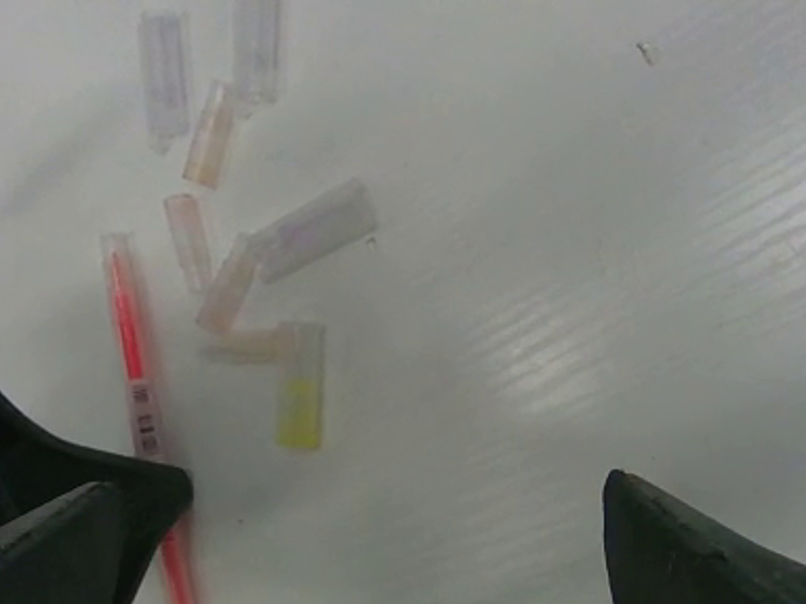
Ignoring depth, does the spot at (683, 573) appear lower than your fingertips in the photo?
Yes.
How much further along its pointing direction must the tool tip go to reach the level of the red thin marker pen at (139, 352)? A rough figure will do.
12 centimetres.
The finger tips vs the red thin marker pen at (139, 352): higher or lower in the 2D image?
Lower.
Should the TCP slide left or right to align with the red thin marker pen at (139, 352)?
Left.
